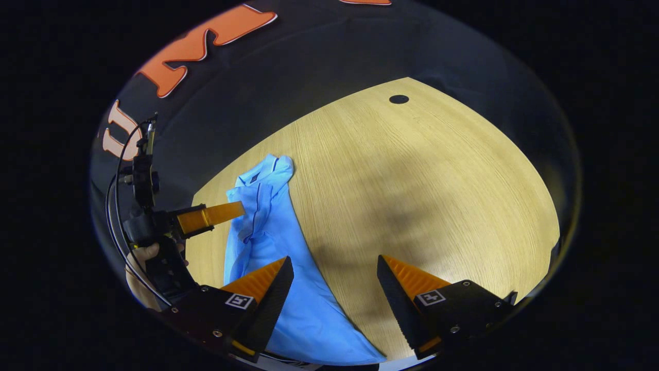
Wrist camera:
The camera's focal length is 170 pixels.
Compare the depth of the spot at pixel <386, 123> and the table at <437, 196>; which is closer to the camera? the table at <437, 196>
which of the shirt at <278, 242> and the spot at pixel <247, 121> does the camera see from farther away The more distant is the spot at pixel <247, 121>.
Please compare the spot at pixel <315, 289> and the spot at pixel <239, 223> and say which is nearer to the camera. The spot at pixel <315, 289> sits closer.
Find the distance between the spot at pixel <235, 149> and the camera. It's roughly 51.6 centimetres from the lens.
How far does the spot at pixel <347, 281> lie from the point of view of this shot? Roughly 19.8 centimetres.
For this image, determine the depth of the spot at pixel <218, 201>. Depth: 47.8 centimetres.
